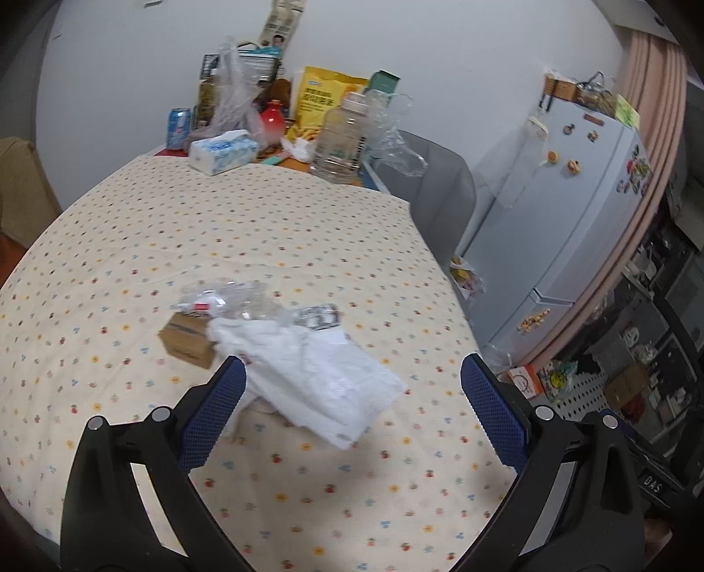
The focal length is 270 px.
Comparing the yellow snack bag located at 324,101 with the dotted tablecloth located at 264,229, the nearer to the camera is the dotted tablecloth.
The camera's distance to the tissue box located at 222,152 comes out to 453 millimetres.
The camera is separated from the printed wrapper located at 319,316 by 253 millimetres.
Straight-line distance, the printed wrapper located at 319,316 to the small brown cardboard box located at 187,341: 123 millimetres.
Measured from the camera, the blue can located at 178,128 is 498 millimetres away.
